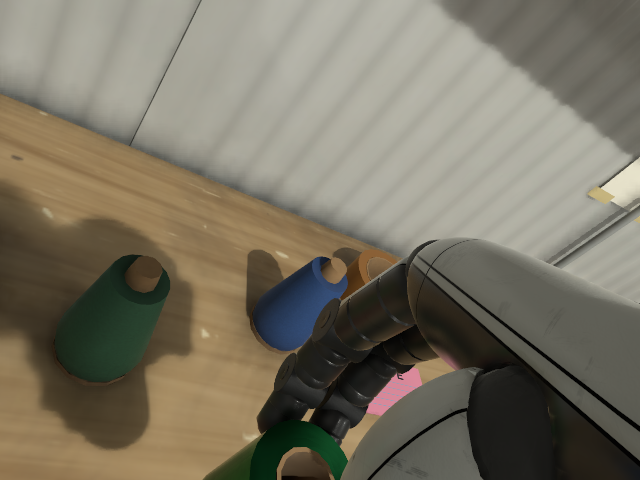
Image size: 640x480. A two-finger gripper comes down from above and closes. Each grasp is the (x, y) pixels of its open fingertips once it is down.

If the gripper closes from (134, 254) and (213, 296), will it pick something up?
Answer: No

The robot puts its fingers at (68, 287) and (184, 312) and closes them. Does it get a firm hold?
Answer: Yes

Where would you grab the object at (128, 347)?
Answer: [[82, 275], [171, 322]]

